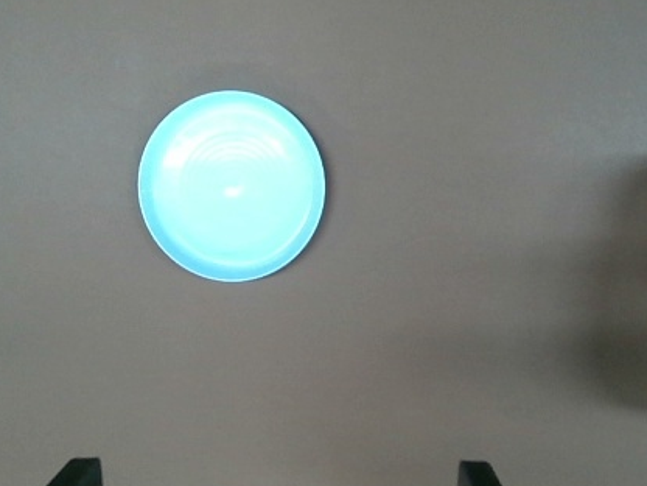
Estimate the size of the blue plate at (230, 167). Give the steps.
Physical span ≈ 18.6 cm
Edge pixels: (231, 91), (231, 281)
Span in pixels = 281 − 91 = 190 px
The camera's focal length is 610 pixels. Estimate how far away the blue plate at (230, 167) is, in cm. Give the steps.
Distance = focal length × physical span / span in pixels = 610 × 18.6 / 190 = 59.7 cm
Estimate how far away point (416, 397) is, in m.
0.626
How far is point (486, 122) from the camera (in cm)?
58.7
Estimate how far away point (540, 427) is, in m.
0.623
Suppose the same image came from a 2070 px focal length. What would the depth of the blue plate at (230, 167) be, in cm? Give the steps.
Distance = focal length × physical span / span in pixels = 2070 × 18.6 / 190 = 202.6 cm
